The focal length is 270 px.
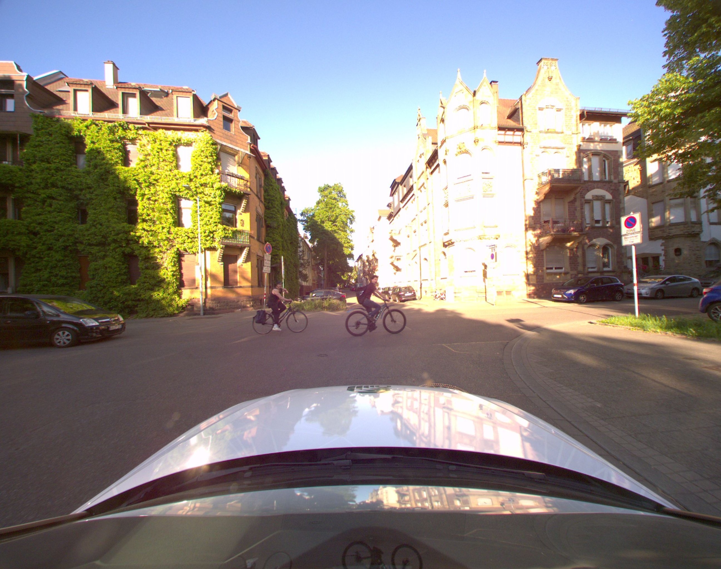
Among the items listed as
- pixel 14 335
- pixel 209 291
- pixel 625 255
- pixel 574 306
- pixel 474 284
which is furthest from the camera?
pixel 625 255

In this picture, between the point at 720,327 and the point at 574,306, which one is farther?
the point at 574,306

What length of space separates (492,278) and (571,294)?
461 centimetres

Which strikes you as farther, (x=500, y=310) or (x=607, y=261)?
(x=607, y=261)

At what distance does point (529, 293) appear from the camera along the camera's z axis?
1952 centimetres

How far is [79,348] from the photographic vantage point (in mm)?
7804

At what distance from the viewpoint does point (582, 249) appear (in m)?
20.1

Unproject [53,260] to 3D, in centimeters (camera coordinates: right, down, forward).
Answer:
(-1724, -124, 1492)

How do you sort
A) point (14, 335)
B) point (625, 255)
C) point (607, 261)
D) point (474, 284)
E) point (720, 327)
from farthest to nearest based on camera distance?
1. point (625, 255)
2. point (607, 261)
3. point (474, 284)
4. point (14, 335)
5. point (720, 327)

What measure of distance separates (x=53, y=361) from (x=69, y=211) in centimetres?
1449

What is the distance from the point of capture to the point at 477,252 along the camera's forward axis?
1940cm

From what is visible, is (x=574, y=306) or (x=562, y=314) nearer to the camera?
(x=562, y=314)

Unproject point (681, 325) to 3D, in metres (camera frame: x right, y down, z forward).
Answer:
(7.88, 1.05, 6.73)

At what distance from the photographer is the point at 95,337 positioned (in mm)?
8329

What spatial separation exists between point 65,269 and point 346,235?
2840cm

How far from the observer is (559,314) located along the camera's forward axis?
438 inches

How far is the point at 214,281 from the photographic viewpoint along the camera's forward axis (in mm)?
16777

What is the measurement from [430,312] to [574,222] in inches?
551

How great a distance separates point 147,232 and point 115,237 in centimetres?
148

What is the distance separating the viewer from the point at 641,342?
19.2 ft

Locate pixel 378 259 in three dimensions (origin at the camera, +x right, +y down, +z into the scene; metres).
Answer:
(2.68, -4.97, 57.42)

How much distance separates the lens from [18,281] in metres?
15.3

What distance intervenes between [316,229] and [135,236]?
23445mm
